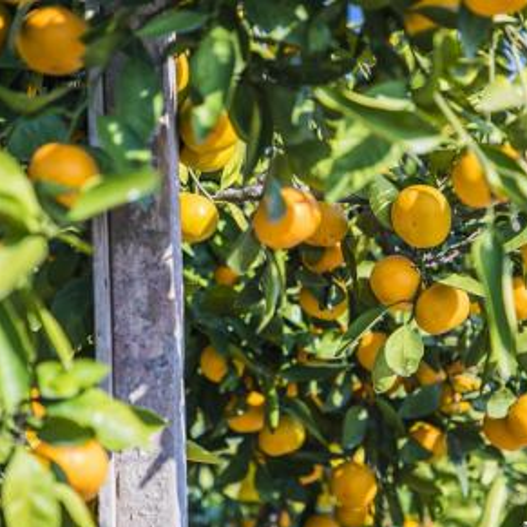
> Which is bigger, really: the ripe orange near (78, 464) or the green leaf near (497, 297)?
the green leaf
